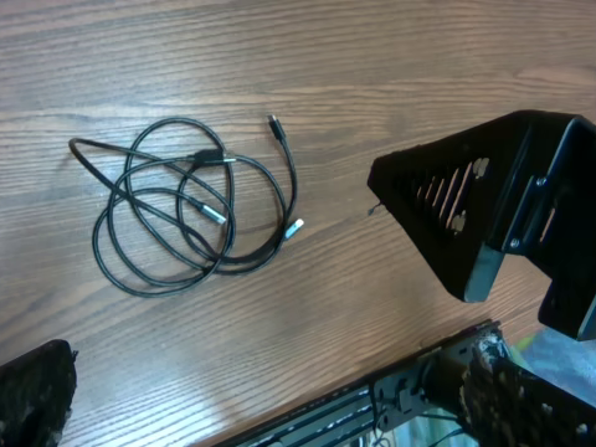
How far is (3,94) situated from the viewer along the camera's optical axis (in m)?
0.34

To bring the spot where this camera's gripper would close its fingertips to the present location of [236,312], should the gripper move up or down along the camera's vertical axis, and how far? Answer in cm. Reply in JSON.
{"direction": "down", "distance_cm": 6.4}

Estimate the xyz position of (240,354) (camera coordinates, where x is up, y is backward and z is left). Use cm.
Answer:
(-14.5, -44.4, 6.5)

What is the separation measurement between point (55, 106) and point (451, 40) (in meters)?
0.53

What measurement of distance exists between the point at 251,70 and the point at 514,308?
21.69 inches

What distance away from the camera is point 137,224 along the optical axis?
0.39 metres

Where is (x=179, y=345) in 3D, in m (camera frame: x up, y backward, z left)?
(-0.127, -0.411, 0.123)

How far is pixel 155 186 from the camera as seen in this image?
0.40 meters

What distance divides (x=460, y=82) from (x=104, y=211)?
52.0 centimetres

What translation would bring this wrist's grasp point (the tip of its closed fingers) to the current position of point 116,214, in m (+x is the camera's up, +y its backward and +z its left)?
(0.043, -0.287, 0.170)

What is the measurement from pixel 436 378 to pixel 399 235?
185 millimetres

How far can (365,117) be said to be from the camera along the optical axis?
524 mm

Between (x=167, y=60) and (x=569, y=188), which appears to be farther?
(x=167, y=60)

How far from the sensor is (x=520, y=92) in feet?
2.21

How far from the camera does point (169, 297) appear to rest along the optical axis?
0.41 m

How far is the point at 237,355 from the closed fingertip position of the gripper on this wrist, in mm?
370

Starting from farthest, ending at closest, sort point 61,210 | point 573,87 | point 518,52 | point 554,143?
1. point 573,87
2. point 518,52
3. point 61,210
4. point 554,143

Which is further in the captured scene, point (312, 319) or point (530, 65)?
point (530, 65)

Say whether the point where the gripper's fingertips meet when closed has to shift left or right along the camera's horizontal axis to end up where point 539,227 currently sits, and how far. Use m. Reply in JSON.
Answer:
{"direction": "right", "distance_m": 0.085}

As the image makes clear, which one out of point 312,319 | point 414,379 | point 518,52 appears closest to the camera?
point 312,319

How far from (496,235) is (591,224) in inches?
1.15

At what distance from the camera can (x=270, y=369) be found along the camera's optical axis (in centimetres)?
46.0

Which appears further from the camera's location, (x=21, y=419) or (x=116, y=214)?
(x=116, y=214)

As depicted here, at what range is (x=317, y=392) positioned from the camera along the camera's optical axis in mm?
490

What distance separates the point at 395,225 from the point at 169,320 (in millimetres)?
313

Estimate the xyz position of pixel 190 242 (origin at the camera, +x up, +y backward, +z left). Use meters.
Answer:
(-0.020, -0.412, 0.111)

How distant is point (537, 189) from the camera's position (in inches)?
5.15
